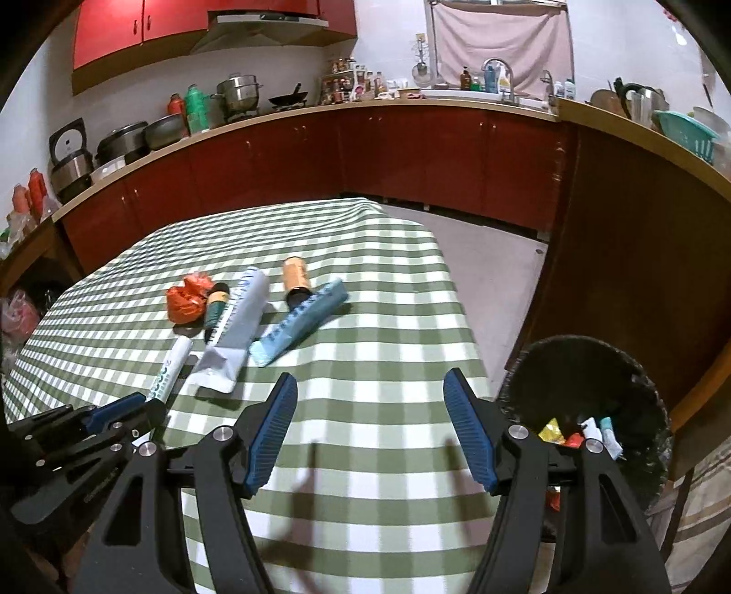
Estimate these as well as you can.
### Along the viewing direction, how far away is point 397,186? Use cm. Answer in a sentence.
The distance from the camera to point 397,186 is 179.4 centimeters.

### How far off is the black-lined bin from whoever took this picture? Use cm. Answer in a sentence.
The distance from the camera to the black-lined bin is 25.4 centimeters.

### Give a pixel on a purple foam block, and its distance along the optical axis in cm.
I can't answer that: there isn't a purple foam block in the photo.

